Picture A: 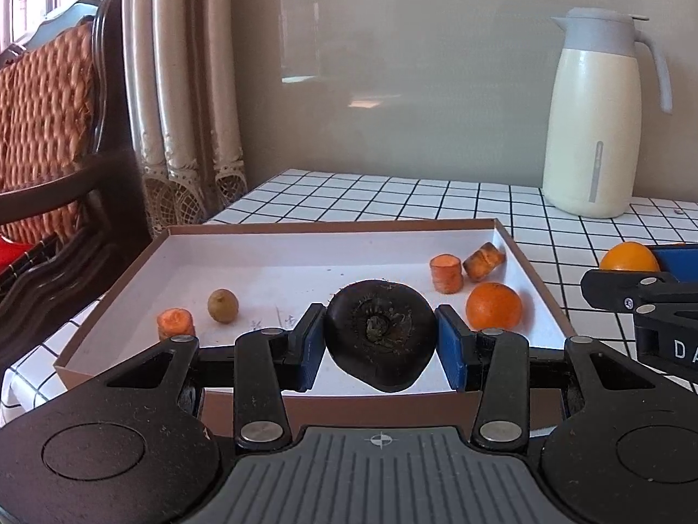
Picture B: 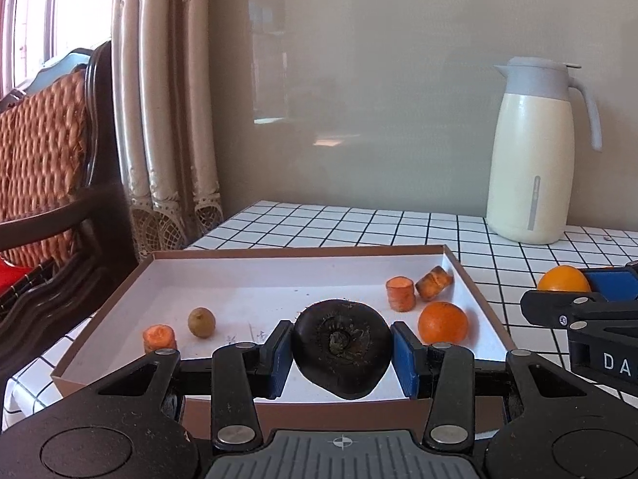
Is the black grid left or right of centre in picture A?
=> right
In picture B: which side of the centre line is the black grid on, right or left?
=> right
